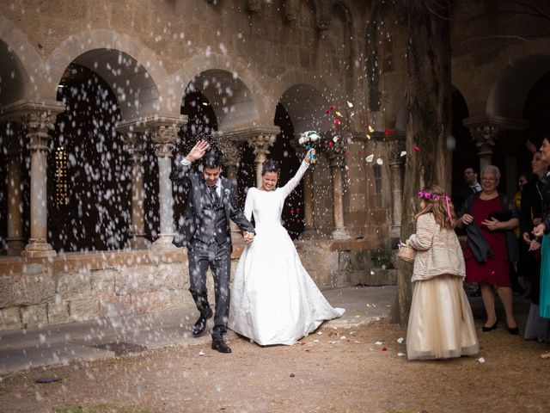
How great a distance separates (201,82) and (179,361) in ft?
18.8

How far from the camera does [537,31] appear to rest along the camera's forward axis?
9406 millimetres

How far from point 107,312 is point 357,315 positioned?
2.93m

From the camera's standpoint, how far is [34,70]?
300 inches

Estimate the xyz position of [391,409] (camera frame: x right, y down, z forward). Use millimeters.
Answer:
(669, 1167, 3820)

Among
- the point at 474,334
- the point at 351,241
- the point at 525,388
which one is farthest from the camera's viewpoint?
the point at 351,241

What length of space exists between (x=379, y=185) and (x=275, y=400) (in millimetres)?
7831

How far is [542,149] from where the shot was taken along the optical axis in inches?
208

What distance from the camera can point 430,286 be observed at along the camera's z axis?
16.8 ft

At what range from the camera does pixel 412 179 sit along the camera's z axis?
260 inches

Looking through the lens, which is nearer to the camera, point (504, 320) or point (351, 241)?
point (504, 320)

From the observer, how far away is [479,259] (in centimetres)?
615

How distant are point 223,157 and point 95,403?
656 cm

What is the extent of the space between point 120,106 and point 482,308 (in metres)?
5.49

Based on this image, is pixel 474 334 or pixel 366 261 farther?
pixel 366 261

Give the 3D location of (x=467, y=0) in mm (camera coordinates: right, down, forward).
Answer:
(2979, -3178, 10273)

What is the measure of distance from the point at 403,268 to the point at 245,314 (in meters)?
1.66

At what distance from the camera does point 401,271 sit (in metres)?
6.61

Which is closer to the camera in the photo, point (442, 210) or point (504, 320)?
point (442, 210)

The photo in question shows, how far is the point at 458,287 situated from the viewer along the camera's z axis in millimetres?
5164

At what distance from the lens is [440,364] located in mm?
5039

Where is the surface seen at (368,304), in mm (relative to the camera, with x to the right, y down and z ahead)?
(1139, 1191, 8125)

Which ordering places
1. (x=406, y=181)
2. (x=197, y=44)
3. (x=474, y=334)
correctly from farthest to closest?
(x=197, y=44) > (x=406, y=181) > (x=474, y=334)
